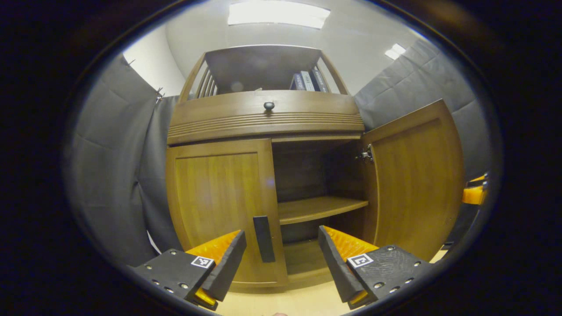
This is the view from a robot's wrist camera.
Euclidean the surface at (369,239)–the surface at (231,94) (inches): 26
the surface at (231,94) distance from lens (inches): 14
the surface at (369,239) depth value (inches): 12
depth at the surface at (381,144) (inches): 12
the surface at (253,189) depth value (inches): 12
